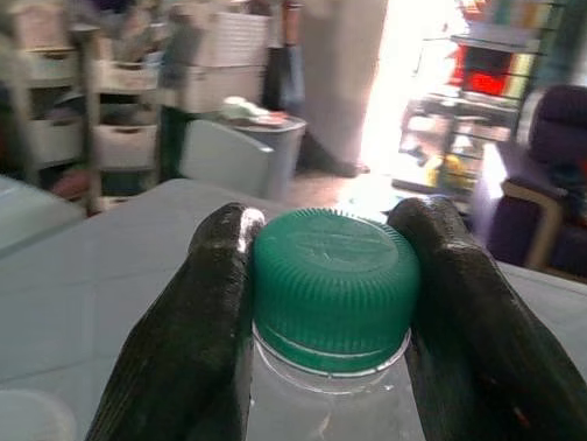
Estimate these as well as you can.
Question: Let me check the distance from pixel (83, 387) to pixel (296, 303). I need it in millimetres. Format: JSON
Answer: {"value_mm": 296}

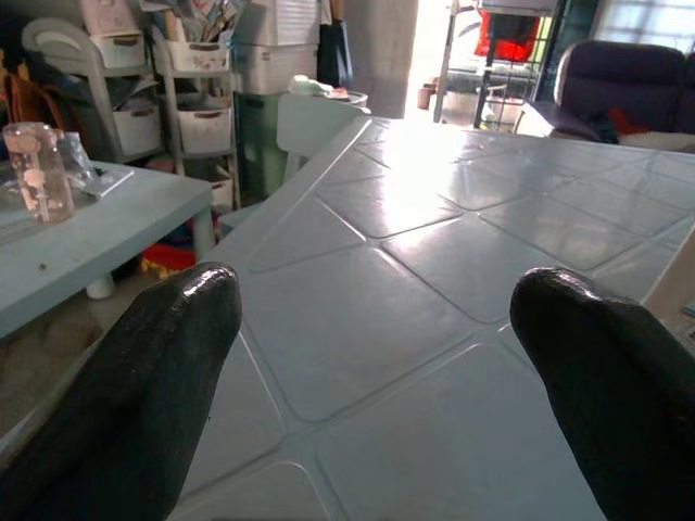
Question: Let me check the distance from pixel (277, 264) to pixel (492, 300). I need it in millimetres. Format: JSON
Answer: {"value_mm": 126}

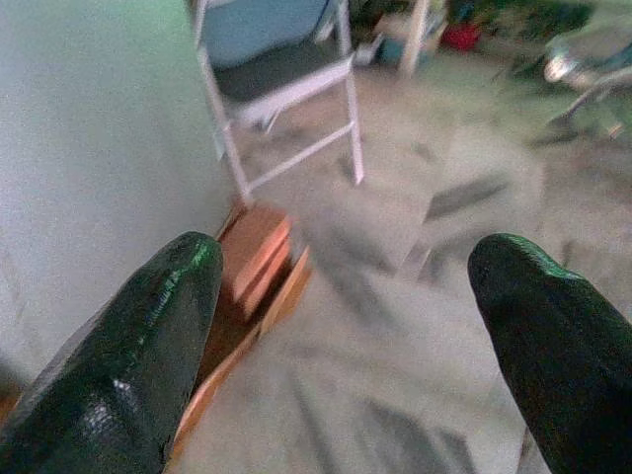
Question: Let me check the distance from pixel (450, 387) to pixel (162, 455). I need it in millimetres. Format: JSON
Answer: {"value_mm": 849}

